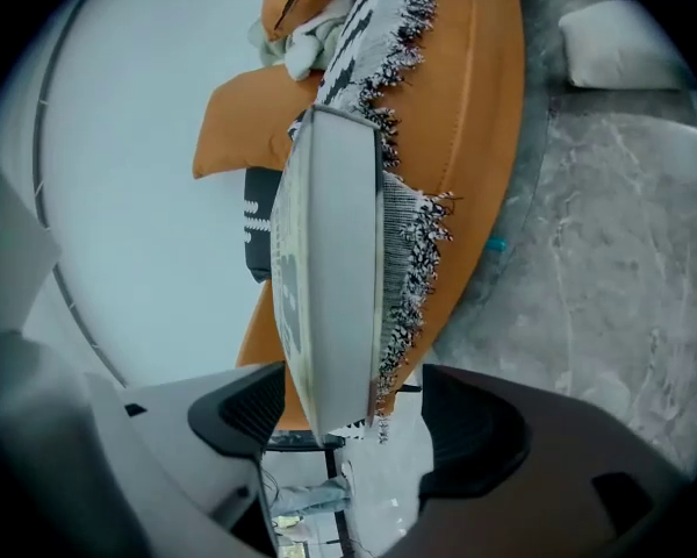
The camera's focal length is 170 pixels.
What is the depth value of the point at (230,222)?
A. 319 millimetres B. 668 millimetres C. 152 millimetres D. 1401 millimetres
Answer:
B.
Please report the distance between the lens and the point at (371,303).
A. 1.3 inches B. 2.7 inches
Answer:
B.
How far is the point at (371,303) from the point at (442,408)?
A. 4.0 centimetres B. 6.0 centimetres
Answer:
B.
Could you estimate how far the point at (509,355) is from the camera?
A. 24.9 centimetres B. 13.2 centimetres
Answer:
A.
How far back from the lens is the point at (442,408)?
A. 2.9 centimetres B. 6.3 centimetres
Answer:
B.
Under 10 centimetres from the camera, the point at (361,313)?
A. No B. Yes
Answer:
B.
